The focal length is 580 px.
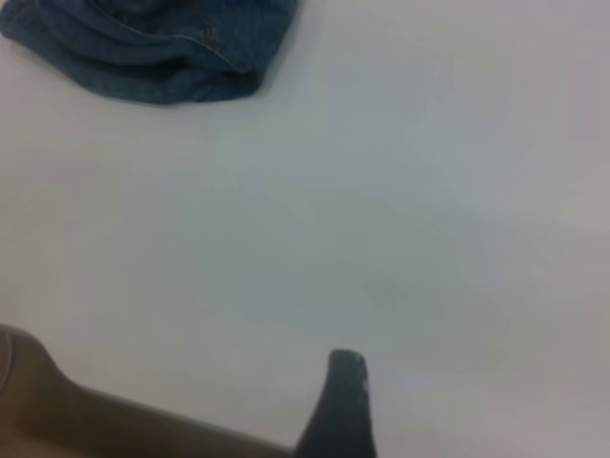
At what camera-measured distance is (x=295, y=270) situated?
0.433m

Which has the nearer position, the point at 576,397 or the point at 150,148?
the point at 576,397

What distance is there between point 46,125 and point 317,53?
9.79 inches

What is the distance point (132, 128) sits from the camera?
1.645 ft

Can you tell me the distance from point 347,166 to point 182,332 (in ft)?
0.613

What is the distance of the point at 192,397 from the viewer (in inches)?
15.33

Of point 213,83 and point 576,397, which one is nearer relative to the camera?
point 576,397

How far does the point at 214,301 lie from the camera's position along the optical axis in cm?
42.3

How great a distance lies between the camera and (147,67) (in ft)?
1.677

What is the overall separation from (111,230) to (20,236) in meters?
0.070

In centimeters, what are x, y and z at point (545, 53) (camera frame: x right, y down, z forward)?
(22.3, -16.4, 53.1)

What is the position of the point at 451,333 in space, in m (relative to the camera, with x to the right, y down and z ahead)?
(0.106, 0.069, 0.407)

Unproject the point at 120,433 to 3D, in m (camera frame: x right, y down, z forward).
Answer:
(-0.114, 0.127, 0.373)

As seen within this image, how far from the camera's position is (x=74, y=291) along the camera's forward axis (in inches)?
16.92

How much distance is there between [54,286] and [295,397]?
19.7cm

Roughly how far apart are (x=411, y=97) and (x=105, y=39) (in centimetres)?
26.9

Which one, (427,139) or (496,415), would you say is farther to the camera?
(427,139)

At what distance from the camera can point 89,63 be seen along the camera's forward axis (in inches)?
20.35

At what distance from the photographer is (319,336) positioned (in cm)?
40.8

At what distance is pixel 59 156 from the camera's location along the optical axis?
19.26 inches

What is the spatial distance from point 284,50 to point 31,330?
32.3 cm
